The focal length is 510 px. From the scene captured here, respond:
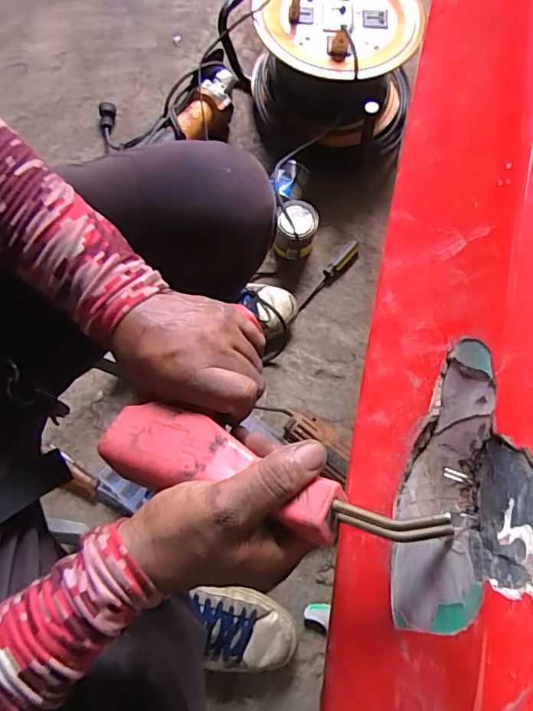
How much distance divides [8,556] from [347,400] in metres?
0.569

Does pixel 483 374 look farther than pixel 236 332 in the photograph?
No

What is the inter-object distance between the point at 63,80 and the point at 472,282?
1066mm

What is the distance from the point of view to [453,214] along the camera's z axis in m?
0.321

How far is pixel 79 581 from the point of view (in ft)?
0.879

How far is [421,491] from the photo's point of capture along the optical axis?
0.937 ft

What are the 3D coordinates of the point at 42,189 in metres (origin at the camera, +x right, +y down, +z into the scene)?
(-0.155, -0.115, 0.355)

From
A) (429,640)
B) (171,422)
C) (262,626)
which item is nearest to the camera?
(429,640)

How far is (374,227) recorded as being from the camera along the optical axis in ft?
3.114

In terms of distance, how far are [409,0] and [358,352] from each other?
62.1 cm

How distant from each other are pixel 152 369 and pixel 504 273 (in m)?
0.222

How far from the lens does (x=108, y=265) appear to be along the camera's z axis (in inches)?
14.26

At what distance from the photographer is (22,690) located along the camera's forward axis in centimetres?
25.7

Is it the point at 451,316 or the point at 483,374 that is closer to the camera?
the point at 483,374

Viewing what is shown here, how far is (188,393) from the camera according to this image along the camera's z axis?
13.15 inches

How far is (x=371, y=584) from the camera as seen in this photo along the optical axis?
29.6 cm

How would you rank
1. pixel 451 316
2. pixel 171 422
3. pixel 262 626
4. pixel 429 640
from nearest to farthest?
pixel 429 640 → pixel 451 316 → pixel 171 422 → pixel 262 626

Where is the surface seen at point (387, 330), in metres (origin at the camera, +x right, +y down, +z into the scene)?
(0.080, -0.016, 0.338)

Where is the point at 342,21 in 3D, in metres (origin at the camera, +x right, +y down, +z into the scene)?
(0.128, -0.562, 0.863)

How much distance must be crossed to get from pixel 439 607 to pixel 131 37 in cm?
122.0

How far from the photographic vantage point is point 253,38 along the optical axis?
42.31 inches

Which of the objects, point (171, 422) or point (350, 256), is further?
point (350, 256)

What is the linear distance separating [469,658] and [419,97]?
0.371 metres
